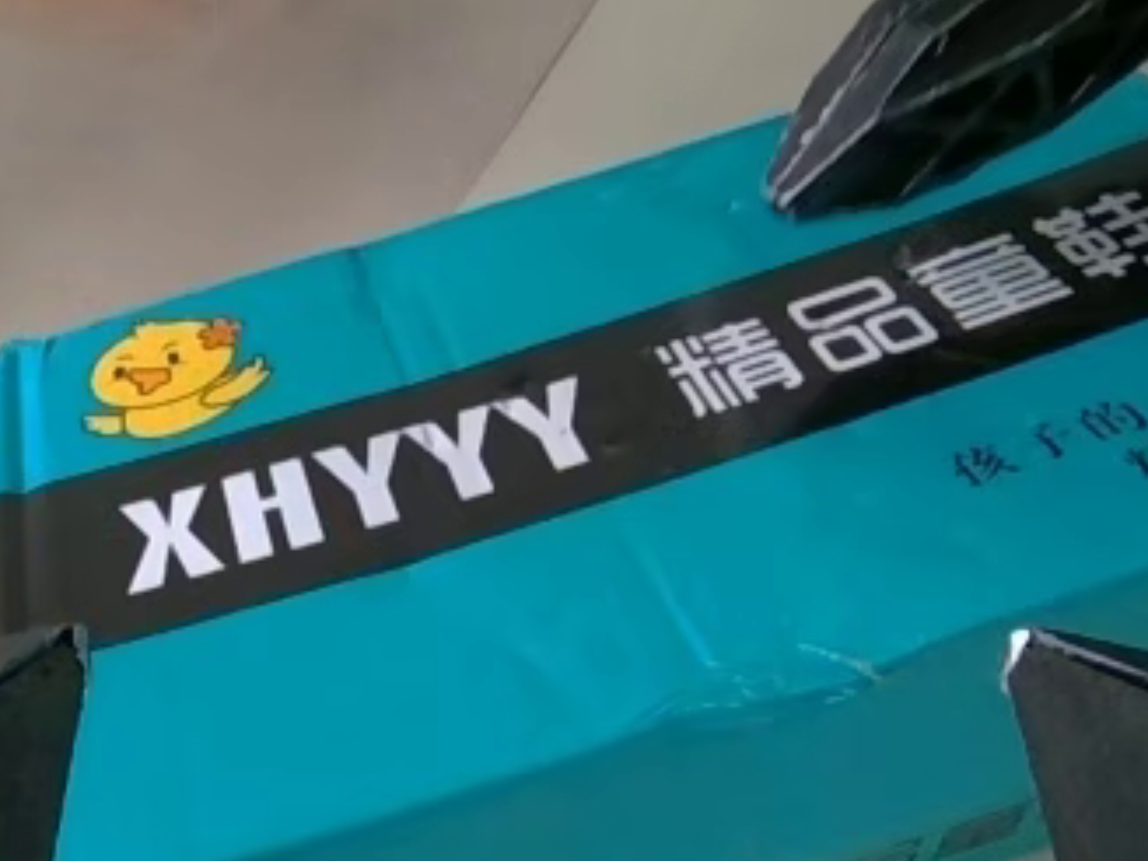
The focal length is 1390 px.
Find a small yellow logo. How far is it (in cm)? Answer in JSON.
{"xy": [169, 376], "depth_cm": 23.6}
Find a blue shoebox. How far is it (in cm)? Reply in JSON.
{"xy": [551, 568], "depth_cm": 19.3}
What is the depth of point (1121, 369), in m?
0.194
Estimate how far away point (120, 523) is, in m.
0.215
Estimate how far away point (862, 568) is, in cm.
18.3
